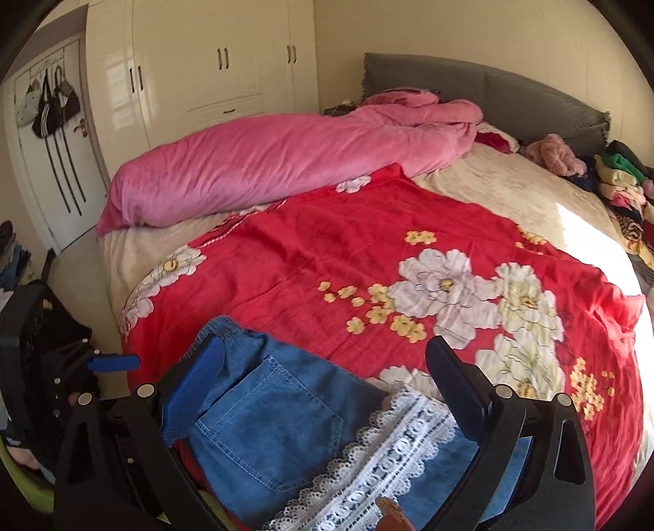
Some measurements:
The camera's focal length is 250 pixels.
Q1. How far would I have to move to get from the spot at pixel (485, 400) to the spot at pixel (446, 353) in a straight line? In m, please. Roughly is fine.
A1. Looks like 0.03 m.

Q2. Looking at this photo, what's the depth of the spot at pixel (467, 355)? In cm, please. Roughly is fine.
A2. I'd say 24 cm.

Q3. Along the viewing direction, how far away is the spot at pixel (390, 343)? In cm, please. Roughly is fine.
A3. Close to 27 cm.

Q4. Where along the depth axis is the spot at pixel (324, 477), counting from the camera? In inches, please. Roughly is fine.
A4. Roughly 6 in from the viewpoint.

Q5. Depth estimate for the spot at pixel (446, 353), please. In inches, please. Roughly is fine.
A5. Its depth is about 4 in.

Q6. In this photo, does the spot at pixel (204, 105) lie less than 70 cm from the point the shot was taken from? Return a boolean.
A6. False

